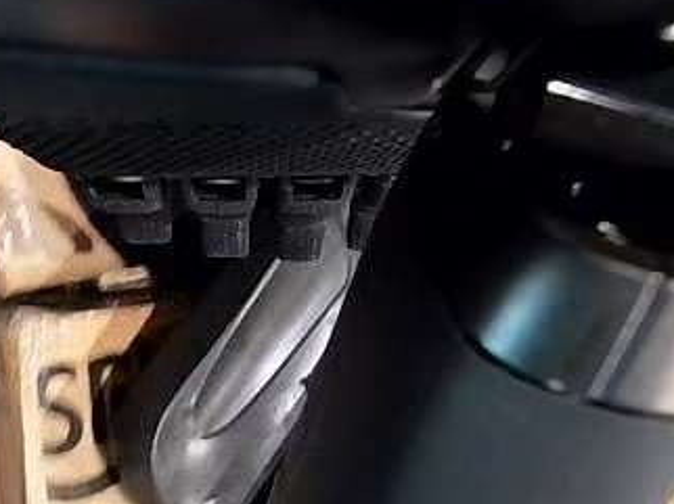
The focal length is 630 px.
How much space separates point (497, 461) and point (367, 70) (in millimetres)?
38

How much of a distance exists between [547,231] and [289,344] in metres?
0.26

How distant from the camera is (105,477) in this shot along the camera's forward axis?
0.946 feet

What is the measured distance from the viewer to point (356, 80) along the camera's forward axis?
64mm

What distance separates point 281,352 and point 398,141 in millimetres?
232

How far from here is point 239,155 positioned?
88 millimetres

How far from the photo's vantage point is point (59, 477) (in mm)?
267

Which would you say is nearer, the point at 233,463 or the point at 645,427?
the point at 645,427

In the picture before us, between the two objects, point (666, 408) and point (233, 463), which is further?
point (233, 463)

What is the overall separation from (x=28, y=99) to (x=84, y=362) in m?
0.24

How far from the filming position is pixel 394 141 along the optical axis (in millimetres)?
83

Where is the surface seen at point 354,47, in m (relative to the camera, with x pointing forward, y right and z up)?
(0.059, 0.001, 0.018)

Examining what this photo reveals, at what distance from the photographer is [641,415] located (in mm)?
55

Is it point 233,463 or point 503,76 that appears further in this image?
point 233,463

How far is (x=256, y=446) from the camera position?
1.020ft

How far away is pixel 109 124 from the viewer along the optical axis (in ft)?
0.24

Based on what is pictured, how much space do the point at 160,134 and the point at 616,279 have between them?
0.06m

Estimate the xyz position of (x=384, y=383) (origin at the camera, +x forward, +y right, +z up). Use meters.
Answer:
(0.060, 0.004, -0.013)

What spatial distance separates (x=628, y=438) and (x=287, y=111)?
0.147 ft

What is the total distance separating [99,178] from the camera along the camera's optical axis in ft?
0.36

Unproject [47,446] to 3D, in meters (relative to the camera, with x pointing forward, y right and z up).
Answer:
(0.262, -0.127, -0.086)
